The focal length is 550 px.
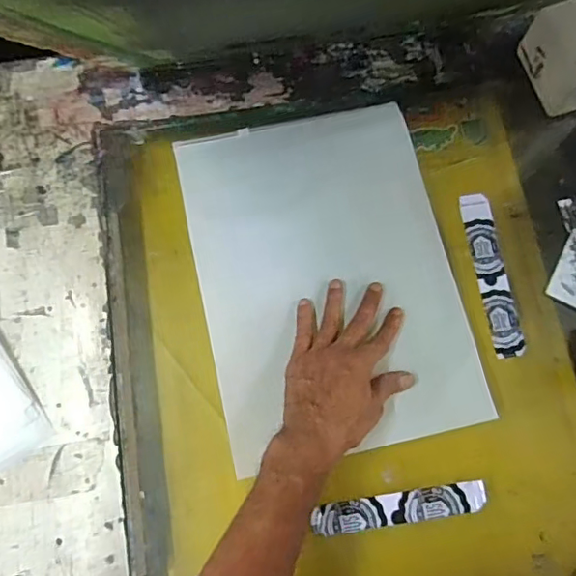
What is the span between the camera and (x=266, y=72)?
60.6 centimetres

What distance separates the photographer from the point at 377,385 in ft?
1.64

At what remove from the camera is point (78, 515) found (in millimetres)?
496

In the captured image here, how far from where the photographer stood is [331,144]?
57.9 cm

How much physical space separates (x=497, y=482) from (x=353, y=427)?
0.651 ft

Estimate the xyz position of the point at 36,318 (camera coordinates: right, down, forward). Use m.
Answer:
(-0.249, 0.030, 0.541)

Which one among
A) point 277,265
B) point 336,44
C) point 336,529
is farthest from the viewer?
point 336,44

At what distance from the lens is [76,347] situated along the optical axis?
53.2 centimetres

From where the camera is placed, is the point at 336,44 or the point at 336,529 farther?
the point at 336,44

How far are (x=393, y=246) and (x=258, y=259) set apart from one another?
0.14m

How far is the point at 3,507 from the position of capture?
0.50 meters

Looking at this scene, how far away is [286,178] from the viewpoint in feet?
1.86

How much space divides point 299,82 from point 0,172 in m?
0.33

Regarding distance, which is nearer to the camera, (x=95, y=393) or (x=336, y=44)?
(x=95, y=393)

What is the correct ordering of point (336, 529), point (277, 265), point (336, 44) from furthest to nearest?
point (336, 44)
point (277, 265)
point (336, 529)

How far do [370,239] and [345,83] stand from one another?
185mm

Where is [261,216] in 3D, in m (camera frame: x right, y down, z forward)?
(-0.027, -0.074, 0.562)

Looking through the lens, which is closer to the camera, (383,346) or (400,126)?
(383,346)

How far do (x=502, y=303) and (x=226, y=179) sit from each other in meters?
0.30

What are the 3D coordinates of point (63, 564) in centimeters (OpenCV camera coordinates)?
(-19.9, 24.5, 48.5)

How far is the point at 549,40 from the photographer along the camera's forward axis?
56.1 cm

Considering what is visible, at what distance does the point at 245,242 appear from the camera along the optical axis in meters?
0.56

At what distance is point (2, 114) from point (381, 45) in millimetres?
426
